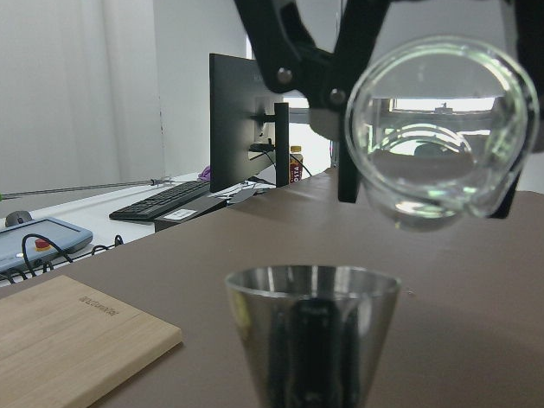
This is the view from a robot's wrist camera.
Query: Along the viewing direction, how far away is point <265, 149>? Measure in meters. Just the number.
Result: 1.199
Query: how much further back is point <398, 191> compared to point <330, 370>
Measure in meters. Just the number.
Result: 0.107
Query: Estimate depth: point <48, 216>. Measure in meters. Just the number.
Result: 1.198
Query: please estimate depth for point <106, 380>
Measure in meters. Just the number.
Result: 0.375
Query: distance from point <48, 216> to point <106, 380>? Measure in meters. Just the number.
Result: 0.980
Query: What's the distance from my viewpoint to point <531, 20>? Measure in meters. Just the number.
Result: 0.175
Query: Less than 2m from the camera: is that where point <84, 149> is?
Result: No.
